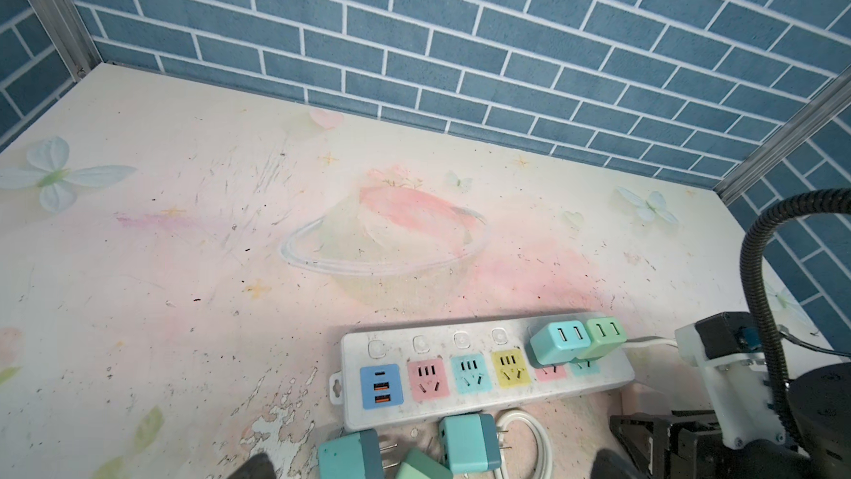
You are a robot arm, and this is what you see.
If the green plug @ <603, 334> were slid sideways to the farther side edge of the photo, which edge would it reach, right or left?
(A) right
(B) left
B
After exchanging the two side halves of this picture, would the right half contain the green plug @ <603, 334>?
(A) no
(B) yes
A
